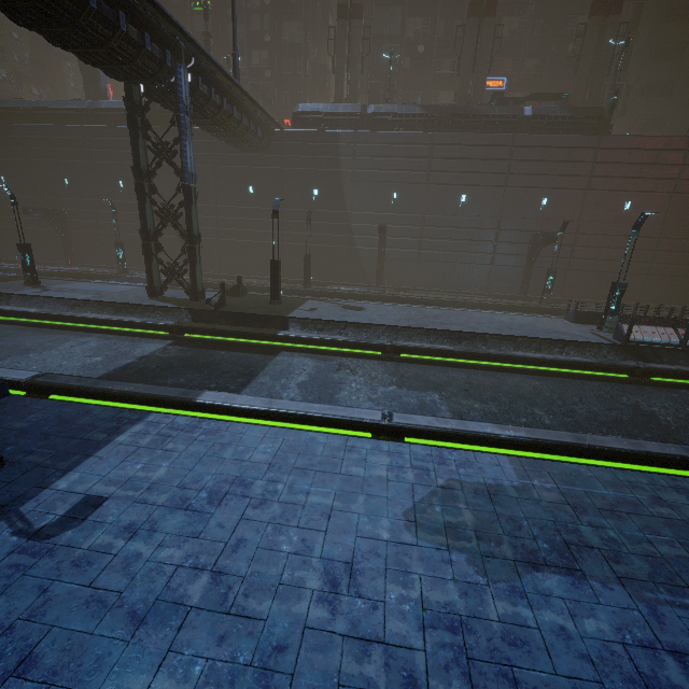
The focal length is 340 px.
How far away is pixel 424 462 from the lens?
642cm

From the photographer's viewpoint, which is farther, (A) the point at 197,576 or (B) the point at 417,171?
(B) the point at 417,171

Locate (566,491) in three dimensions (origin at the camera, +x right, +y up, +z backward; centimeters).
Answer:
(378, -250, -586)

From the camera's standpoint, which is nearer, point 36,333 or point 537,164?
point 36,333

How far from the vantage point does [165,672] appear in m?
3.19

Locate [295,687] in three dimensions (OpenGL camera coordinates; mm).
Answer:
(-446, -3120, -3135)

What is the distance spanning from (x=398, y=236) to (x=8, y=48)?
6752 centimetres

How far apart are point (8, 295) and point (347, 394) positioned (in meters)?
20.4

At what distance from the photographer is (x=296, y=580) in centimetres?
410

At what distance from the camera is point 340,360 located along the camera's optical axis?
576 inches

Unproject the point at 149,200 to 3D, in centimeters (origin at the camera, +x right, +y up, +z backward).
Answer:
(-1042, 767, -1838)

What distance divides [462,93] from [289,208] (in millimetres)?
17576

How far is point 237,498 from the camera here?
5.29 m

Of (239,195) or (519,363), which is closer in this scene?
(519,363)

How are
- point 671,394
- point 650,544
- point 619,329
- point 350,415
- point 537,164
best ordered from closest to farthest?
point 650,544
point 350,415
point 671,394
point 619,329
point 537,164

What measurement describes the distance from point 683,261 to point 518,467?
32.0m

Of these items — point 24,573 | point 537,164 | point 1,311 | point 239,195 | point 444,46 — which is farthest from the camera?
point 444,46

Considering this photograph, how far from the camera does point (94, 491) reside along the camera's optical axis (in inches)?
208

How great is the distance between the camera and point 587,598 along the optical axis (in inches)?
161

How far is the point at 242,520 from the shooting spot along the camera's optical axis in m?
4.91

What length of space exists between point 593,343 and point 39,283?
31.0 meters

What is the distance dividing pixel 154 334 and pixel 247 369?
20.2 feet

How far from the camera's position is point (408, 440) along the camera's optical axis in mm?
8641
